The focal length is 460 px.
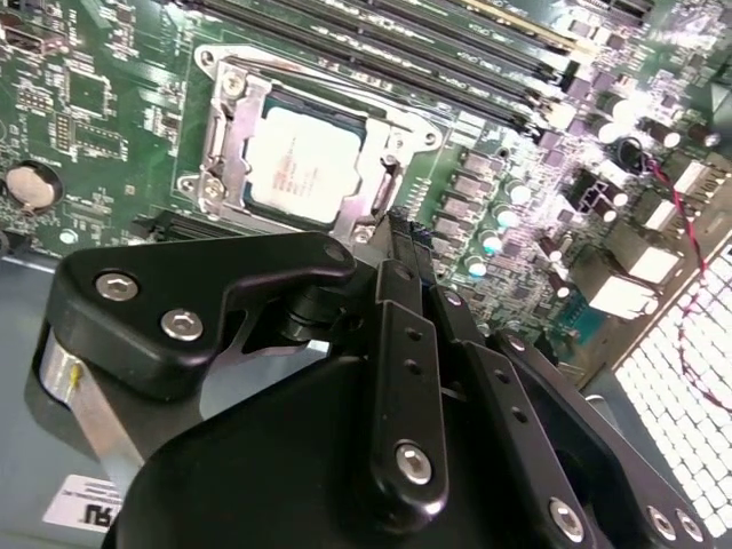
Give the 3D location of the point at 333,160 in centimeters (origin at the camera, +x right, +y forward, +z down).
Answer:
(-1.3, 18.8, -4.6)

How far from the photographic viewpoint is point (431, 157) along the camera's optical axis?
19.5 cm

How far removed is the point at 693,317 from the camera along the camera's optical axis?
17.8 centimetres

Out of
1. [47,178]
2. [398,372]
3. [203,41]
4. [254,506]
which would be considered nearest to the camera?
[254,506]

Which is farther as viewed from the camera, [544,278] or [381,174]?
[544,278]

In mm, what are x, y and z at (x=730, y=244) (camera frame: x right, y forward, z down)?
(140, 172, -11)

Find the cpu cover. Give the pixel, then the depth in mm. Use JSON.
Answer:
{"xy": [229, 130], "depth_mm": 184}

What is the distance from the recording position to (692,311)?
17.9cm

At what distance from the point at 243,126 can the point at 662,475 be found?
8.34 inches

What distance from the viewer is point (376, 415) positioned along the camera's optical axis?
0.221ft

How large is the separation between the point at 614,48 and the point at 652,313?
0.363ft

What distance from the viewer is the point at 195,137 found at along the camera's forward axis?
0.631ft

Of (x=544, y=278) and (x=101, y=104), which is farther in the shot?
(x=544, y=278)

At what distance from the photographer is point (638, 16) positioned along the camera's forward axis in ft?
0.512

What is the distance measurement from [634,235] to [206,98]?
19.0 cm

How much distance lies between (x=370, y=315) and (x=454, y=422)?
0.029 meters

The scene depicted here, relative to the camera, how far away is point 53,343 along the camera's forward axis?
0.072 m

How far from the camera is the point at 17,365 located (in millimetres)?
177
